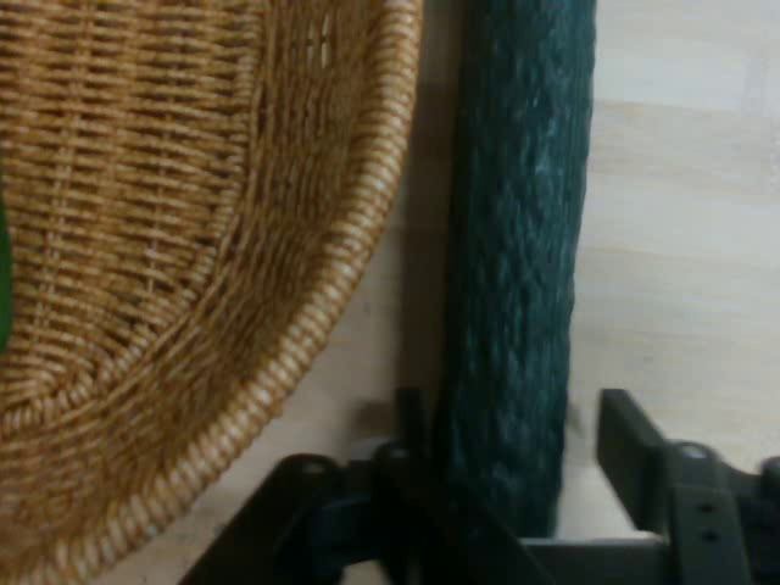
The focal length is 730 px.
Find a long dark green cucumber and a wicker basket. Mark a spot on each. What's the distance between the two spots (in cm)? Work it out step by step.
Long dark green cucumber: pixel (527, 73), depth ≈ 19.5 cm
Wicker basket: pixel (204, 149), depth ≈ 22.2 cm
Gap in the image plane ≈ 9.3 cm
Depth gap = 22.2 − 19.5 = 2.7 cm
Distance = √(gap in the image plane² + depth gap²) = √(9.3² + 2.7²) = 9.7 cm
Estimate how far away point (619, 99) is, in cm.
23.4
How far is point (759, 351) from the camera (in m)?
0.220
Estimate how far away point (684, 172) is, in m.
0.230
